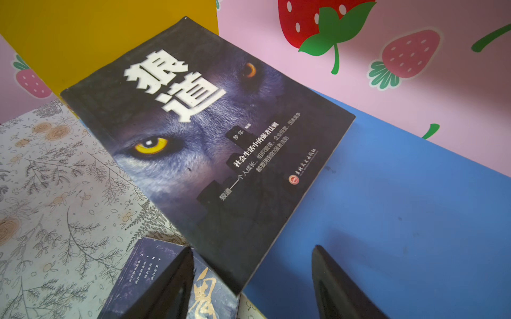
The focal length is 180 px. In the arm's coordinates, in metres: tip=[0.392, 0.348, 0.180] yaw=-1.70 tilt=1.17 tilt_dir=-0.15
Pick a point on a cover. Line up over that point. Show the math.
Cover: at (213, 301)
Where the gripper would land: (250, 257)
Error right in the image ≈ -0.034 m
Error up in the image ≈ -0.010 m
Image right, in the arm's axes = (cos(yaw), sin(yaw)) = (cos(-1.70), sin(-1.70)) = (-0.129, -0.992)
Image up, in the arm's axes = (-sin(yaw), cos(yaw)) = (0.992, -0.129)
Move = error right · image right + error up · image up = -0.034 · (-0.129, -0.992) + (-0.010) · (0.992, -0.129) = (-0.006, 0.035) m
Goal = tip + move = (0.392, 0.348) + (-0.006, 0.035) = (0.386, 0.383) m
Distance to move = √((-0.006)² + 0.035²) = 0.036 m
Lined up to begin with (within 0.02 m)? 0.036 ≥ 0.02, so no
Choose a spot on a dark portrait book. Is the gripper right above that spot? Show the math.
Dark portrait book: at (222, 137)
Where the gripper would land: (250, 257)
Error right in the image ≈ -0.021 m
Error up in the image ≈ 0.070 m
Image right, in the arm's axes = (cos(yaw), sin(yaw)) = (cos(-1.70), sin(-1.70)) = (-0.129, -0.992)
Image up, in the arm's axes = (-sin(yaw), cos(yaw)) = (0.992, -0.129)
Move = error right · image right + error up · image up = -0.021 · (-0.129, -0.992) + 0.070 · (0.992, -0.129) = (0.072, 0.012) m
Goal = tip + move = (0.392, 0.348) + (0.072, 0.012) = (0.464, 0.360) m
Distance to move = √(0.072² + 0.012²) = 0.073 m
Lined up (within 0.02 m)? 0.073 ≥ 0.02, so no
